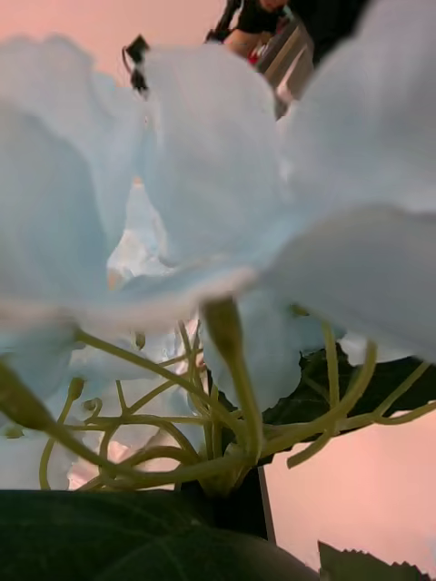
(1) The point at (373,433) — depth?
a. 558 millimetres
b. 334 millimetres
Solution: b
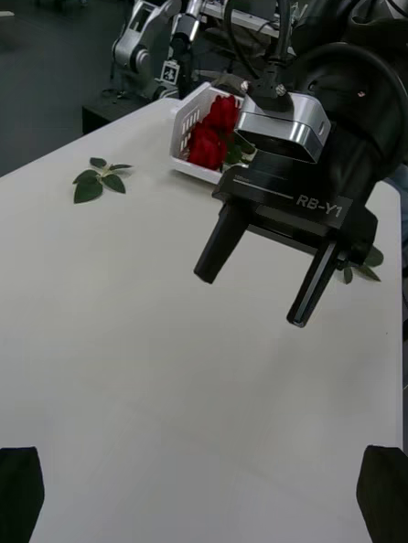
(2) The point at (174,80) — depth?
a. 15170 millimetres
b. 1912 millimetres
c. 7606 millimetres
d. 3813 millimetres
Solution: b
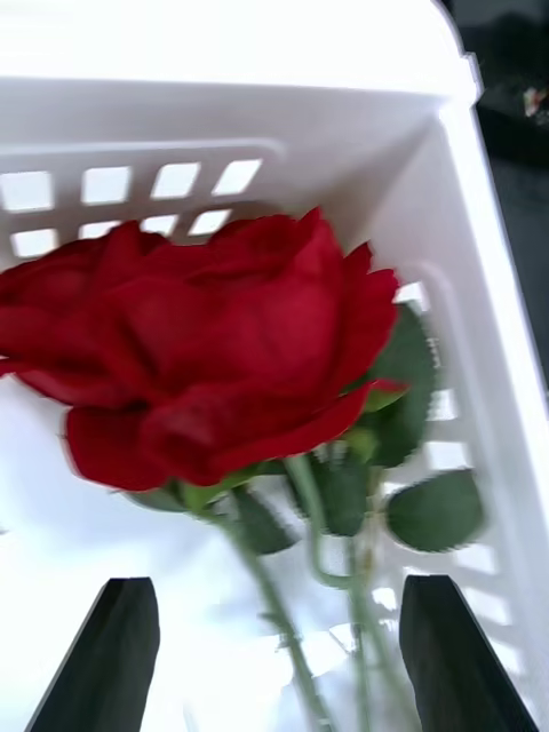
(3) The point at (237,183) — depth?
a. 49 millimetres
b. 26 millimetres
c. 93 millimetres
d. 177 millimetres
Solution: d
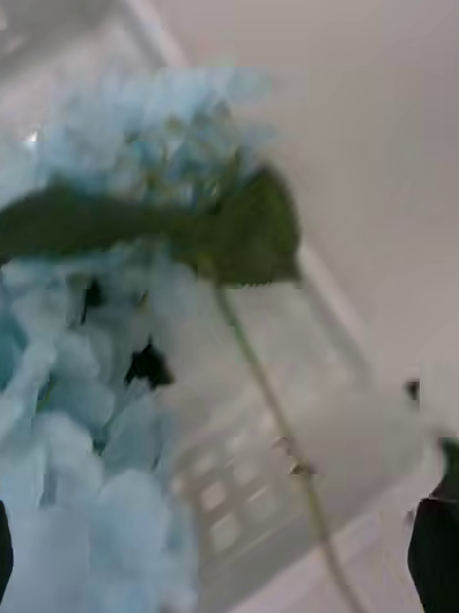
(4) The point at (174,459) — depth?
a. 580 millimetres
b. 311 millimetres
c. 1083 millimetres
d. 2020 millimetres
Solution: b
